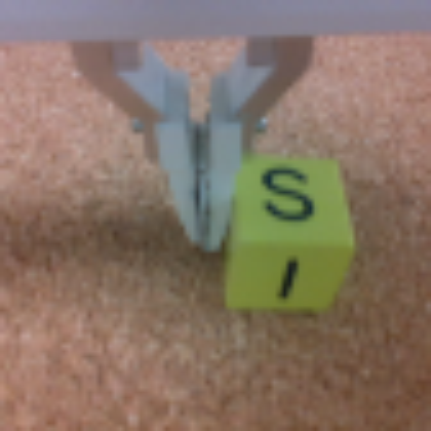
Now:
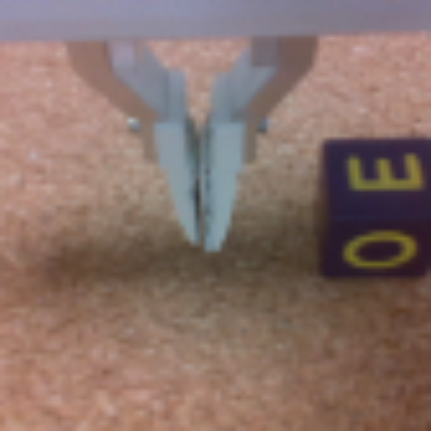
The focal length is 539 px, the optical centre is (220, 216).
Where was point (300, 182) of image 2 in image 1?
out of view
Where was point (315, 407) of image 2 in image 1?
out of view
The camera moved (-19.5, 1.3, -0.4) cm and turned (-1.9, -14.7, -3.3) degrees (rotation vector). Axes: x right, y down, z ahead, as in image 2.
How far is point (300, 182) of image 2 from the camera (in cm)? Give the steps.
In image 1: out of view, so can't triangulate
Depth by eye: about 21.4 cm
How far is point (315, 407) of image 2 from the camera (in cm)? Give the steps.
In image 1: out of view, so can't triangulate
Depth by eye: about 15.9 cm
